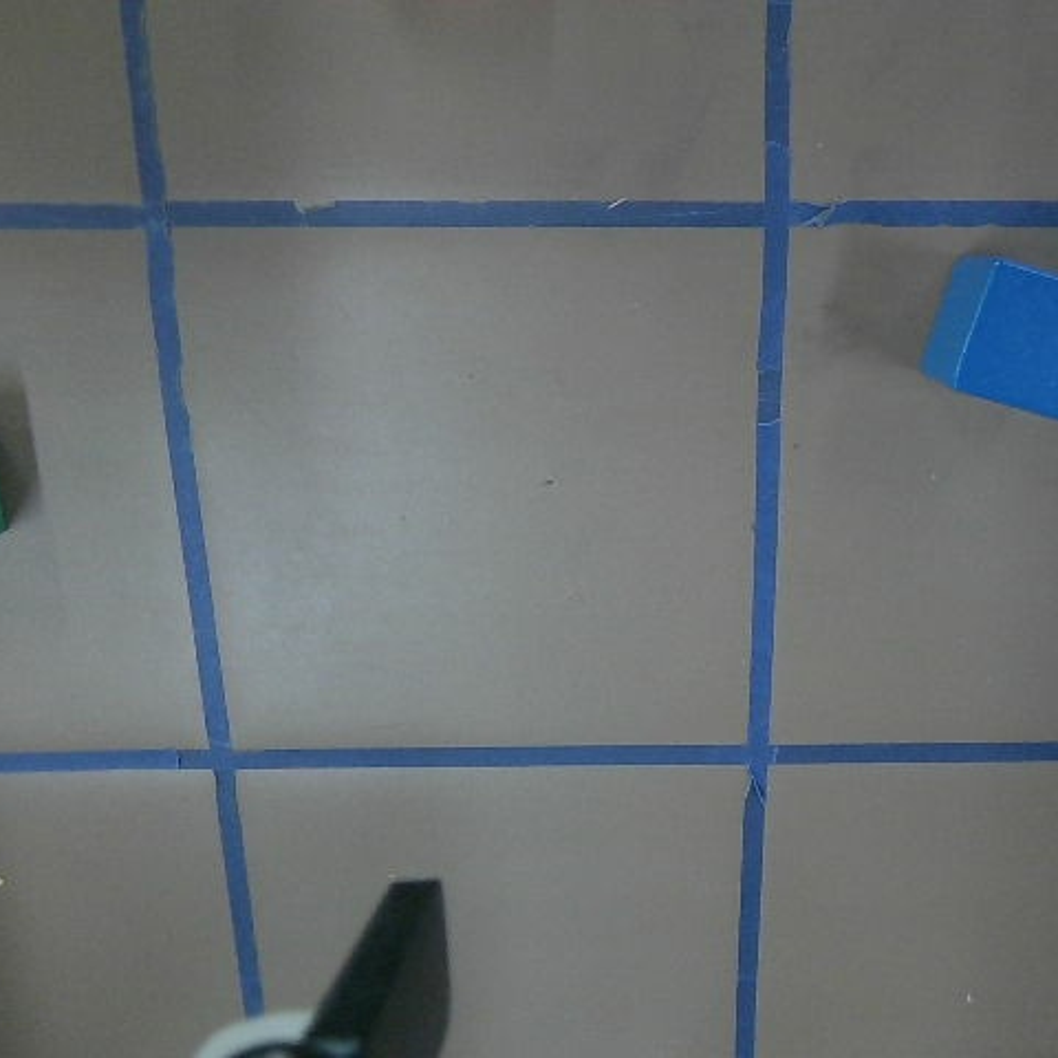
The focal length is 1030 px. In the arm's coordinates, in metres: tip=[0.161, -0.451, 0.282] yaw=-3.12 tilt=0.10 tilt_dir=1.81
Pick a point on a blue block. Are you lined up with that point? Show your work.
Blue block: at (1019, 331)
Where the gripper would land: (688, 523)
Error right in the picture ~ 0.120 m
Error up in the picture ~ 0.079 m
Picture right, in the arm's axes = (cos(yaw), sin(yaw)) = (cos(-3.12), sin(-3.12)) = (-1.000, -0.022)
Picture up, in the arm's axes = (-sin(yaw), cos(yaw)) = (0.022, -1.000)
Move = error right * picture right + error up * picture up = 0.120 * (-1.000, -0.022) + 0.079 * (0.022, -1.000) = (-0.118, -0.082) m
Goal = tip + move = (0.161, -0.451) + (-0.118, -0.082) = (0.043, -0.533) m
Length of the move = sqrt((-0.118)**2 + (-0.082)**2) = 0.144 m
Lined up (within 0.02 m)? 0.144 >= 0.02, so no
